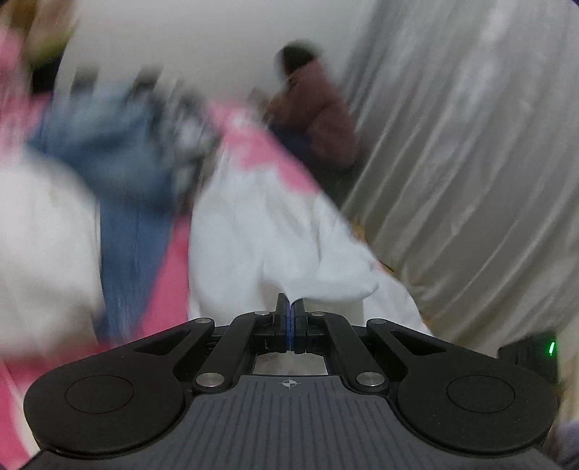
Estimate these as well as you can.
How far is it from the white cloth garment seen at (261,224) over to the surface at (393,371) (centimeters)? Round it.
About 40 cm apart.
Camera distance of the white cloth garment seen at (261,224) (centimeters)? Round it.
Around 45 cm.
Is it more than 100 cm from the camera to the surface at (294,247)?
no
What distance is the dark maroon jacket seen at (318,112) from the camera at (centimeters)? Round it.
122 cm.
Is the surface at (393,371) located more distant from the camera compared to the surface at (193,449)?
yes
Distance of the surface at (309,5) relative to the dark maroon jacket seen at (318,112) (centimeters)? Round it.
~88 cm
